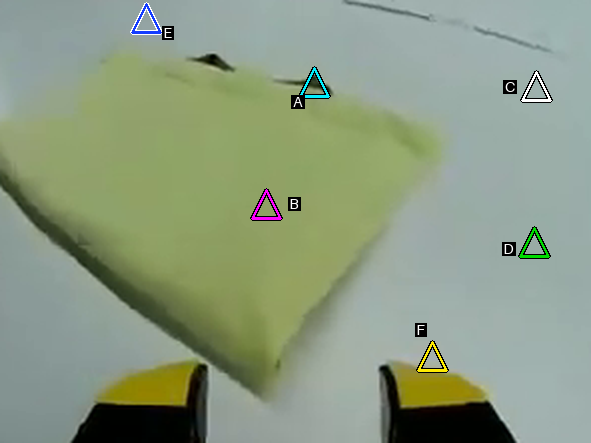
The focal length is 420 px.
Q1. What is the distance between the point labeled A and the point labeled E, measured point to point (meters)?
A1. ~0.353 meters

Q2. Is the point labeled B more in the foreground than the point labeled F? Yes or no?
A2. no

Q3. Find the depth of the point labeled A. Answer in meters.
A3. ~0.340 meters

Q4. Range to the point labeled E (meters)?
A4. ~0.538 meters

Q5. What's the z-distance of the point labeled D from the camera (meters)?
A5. ~0.221 meters

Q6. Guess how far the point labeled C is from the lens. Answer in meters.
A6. ~0.329 meters

